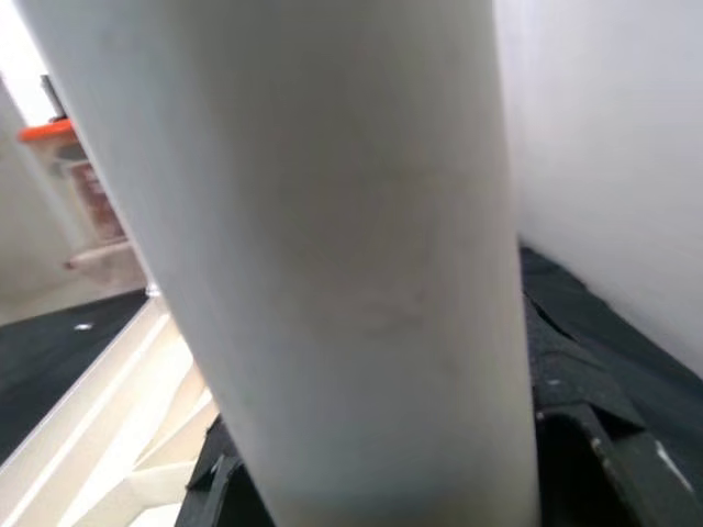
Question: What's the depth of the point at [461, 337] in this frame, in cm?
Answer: 6.0

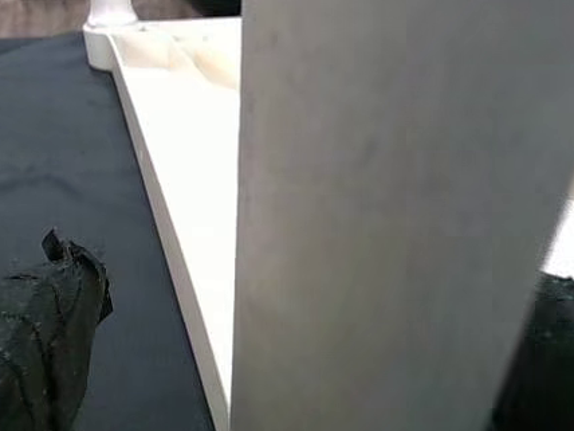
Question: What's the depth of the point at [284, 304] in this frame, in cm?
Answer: 6.7

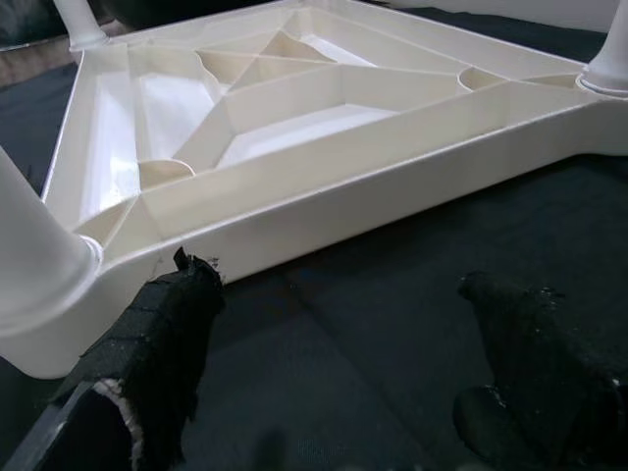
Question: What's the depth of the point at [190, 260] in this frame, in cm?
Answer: 11.1

